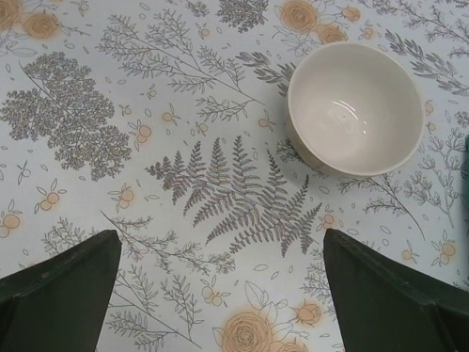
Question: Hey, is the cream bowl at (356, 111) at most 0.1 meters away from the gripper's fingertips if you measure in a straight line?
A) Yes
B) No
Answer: B

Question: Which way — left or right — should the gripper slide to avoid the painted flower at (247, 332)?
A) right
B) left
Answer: B

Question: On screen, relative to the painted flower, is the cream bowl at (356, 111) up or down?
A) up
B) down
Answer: A

